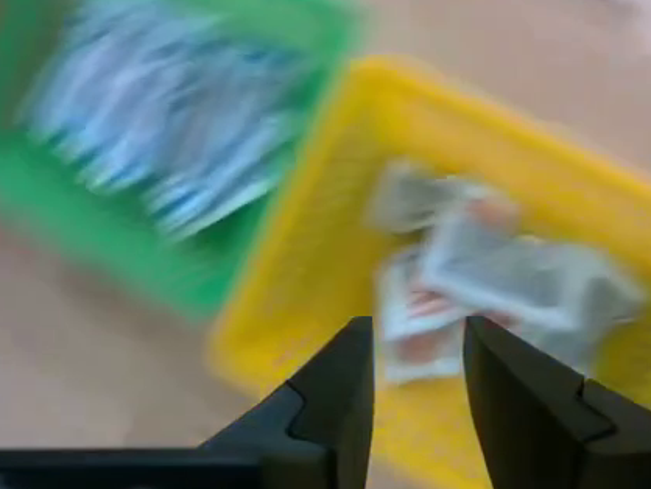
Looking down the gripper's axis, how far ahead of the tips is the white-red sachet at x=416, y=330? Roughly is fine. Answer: Along the gripper's pointing direction, the white-red sachet at x=416, y=330 lies ahead of the fingertips by 3 inches.
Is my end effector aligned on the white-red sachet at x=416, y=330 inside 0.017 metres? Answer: Nope
